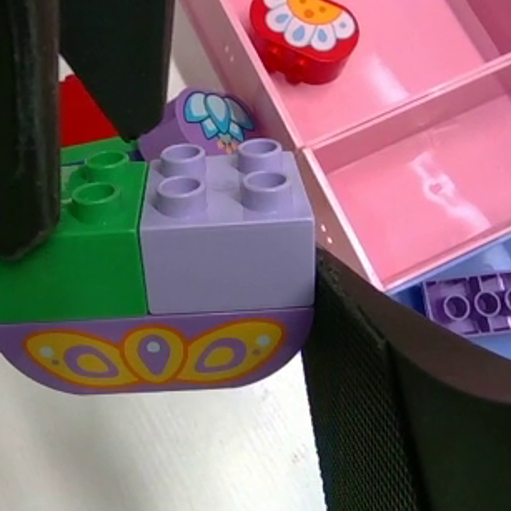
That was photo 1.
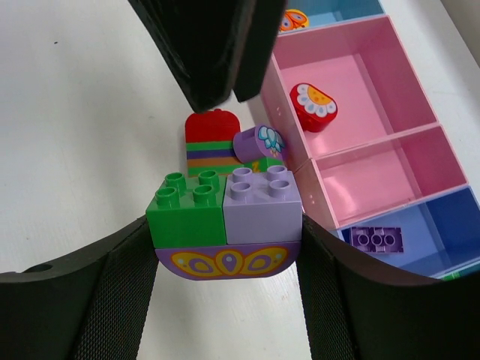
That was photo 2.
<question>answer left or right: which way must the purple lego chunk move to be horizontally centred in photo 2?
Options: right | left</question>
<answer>left</answer>
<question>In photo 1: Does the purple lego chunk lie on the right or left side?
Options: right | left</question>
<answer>right</answer>
